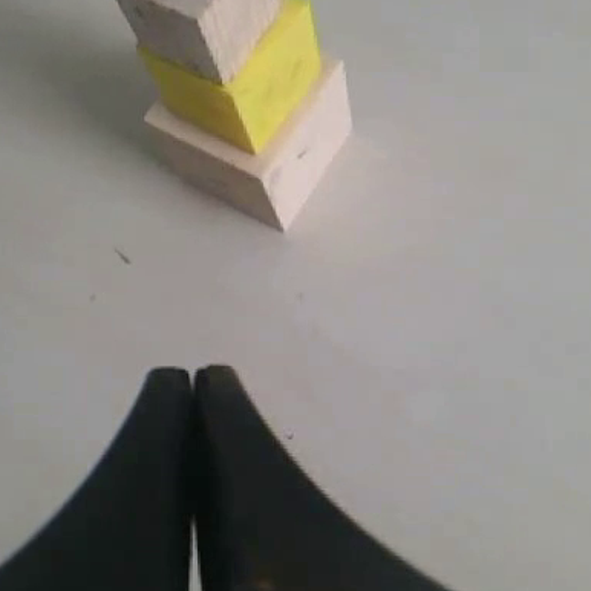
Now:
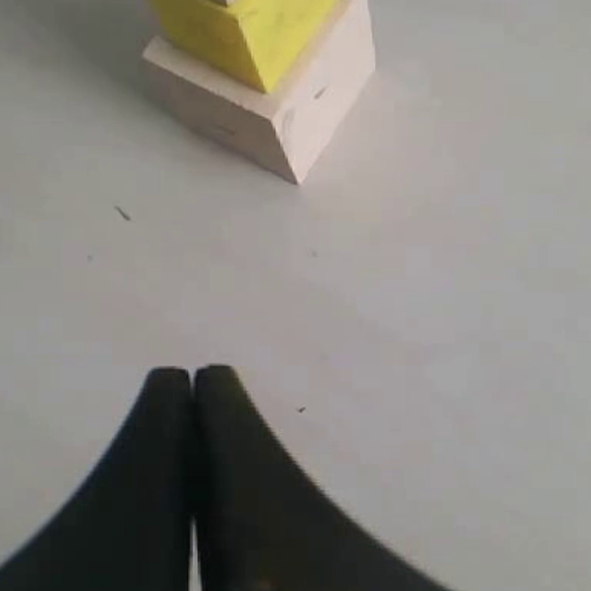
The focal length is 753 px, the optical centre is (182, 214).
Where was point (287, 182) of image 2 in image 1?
[273, 230]
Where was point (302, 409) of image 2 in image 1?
[290, 436]
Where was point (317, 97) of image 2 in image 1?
[300, 157]
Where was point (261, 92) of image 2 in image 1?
[251, 154]
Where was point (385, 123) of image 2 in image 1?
[360, 178]
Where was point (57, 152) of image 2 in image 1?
[61, 200]
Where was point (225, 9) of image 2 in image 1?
[221, 88]
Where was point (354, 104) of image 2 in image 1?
[333, 161]
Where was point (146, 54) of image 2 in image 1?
[147, 118]
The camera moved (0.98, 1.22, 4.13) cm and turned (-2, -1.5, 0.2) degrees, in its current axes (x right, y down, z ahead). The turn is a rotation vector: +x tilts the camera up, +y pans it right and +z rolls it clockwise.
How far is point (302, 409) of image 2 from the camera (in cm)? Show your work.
Match in image 1: (290, 436)
Lens distortion: small
With the camera's turn undone = (290, 436) rotated by (2, 1.5, -0.2) degrees = (310, 408)
Shift in x = 310 - 302 = 8 px, too small to triangulate
Estimated depth ≈ 37.8 cm
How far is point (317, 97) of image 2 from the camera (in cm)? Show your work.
Match in image 1: (300, 157)
Lens distortion: small
With the camera's turn undone = (300, 157) rotated by (2, 1.5, -0.2) degrees = (320, 130)
Shift in y = 130 - 97 = 33 px
Pixels from centre = 130 - 214 = -84 px
Depth = (focal length × move down - pixels from centre × move ahead) / shift = (753 × 1.22 - (-84) × 4.13) / 33 = (918.66 - (-346.92)) / 33 = 1265.58 / 33 = 38.4 cm
